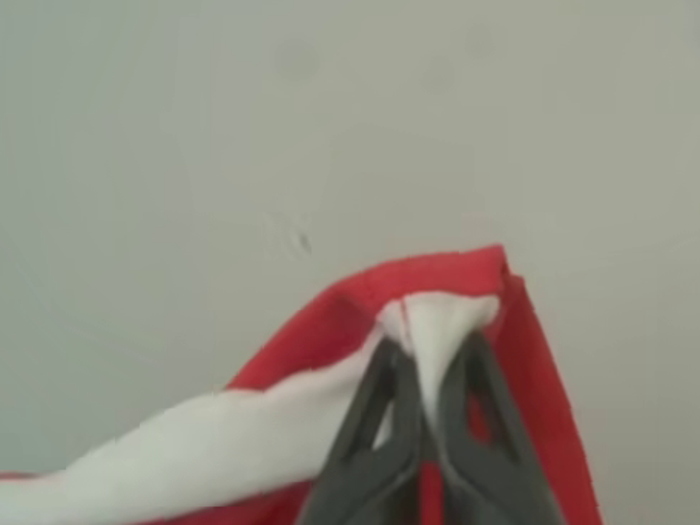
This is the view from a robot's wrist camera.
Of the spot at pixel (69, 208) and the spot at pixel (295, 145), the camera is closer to the spot at pixel (295, 145).
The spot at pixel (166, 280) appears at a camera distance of 40 cm.
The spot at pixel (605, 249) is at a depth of 31 cm.
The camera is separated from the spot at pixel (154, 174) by 38 cm.
